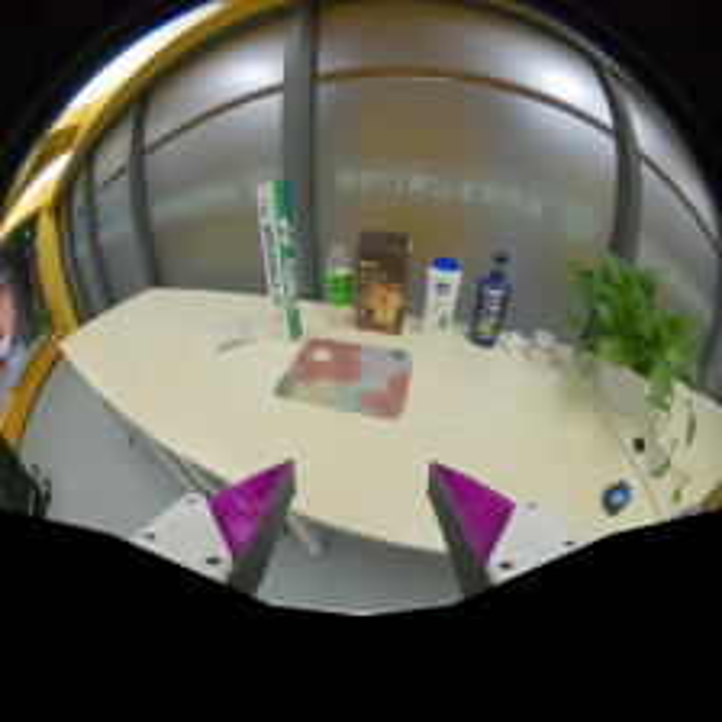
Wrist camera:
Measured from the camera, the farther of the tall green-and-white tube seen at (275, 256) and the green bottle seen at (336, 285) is the green bottle.
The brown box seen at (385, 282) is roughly 12 cm across.
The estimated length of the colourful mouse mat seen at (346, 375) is 26 cm.
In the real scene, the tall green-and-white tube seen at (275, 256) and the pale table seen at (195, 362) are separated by 33 cm, point to point.
